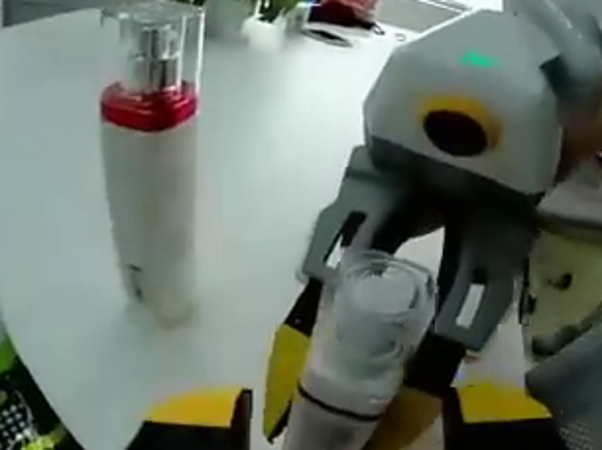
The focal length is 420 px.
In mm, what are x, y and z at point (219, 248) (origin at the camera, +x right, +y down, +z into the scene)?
(-58, 17, 289)

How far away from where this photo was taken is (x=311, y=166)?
41.2cm

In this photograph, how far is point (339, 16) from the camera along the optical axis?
4.461 ft

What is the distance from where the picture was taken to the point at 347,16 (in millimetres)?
1367

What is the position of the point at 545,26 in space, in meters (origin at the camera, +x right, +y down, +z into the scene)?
(0.086, -0.070, 0.116)

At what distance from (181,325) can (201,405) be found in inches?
5.51

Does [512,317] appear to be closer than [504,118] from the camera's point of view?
No

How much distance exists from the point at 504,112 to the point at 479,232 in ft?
0.195

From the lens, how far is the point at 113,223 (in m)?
0.195

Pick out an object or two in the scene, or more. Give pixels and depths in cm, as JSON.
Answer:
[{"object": "tall bottle", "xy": [150, 185], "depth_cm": 17.4}, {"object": "small bottle", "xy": [355, 368], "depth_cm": 10.3}]

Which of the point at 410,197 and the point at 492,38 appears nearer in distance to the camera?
the point at 492,38

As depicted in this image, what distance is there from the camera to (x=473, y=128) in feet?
0.402

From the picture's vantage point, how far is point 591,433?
17.7cm

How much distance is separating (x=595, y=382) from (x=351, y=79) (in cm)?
65.1

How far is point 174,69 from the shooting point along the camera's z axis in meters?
0.160

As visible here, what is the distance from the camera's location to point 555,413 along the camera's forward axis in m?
0.202

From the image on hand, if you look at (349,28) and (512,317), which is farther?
(349,28)

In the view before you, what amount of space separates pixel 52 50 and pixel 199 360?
729 millimetres
